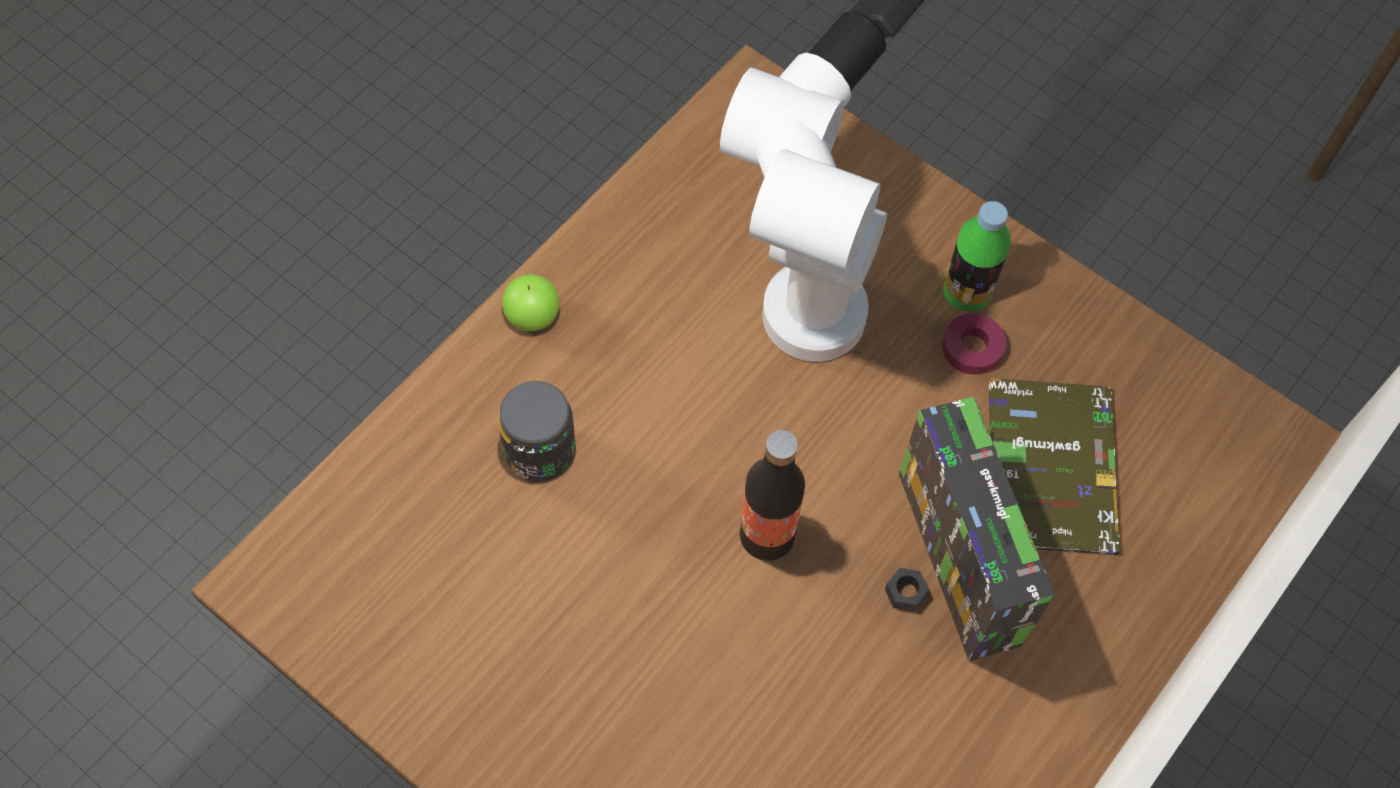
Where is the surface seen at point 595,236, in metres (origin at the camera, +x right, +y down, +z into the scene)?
(-0.124, -0.187, 1.936)

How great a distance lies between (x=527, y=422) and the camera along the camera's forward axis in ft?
5.623

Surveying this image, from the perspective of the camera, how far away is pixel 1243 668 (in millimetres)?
2668

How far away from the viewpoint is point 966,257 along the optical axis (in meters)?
1.812

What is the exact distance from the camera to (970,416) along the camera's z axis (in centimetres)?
166.0

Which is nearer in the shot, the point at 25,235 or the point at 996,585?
the point at 996,585

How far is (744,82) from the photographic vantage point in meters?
1.624

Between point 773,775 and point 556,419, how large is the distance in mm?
428

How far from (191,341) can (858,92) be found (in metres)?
1.335

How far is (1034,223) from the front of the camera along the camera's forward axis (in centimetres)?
304.9

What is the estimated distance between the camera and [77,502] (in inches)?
108.30

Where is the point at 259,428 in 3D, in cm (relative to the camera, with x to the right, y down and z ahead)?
(-76.0, 6.0, 282.1)

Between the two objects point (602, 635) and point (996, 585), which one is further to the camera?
point (602, 635)

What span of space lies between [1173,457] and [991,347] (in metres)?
0.235

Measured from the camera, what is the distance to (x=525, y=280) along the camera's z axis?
1839mm

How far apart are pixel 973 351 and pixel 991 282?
8.3 cm

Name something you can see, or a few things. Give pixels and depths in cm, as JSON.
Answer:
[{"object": "bottle", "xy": [978, 258], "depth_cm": 180.1}, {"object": "box", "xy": [973, 529], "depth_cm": 160.4}]

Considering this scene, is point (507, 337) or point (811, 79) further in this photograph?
point (507, 337)
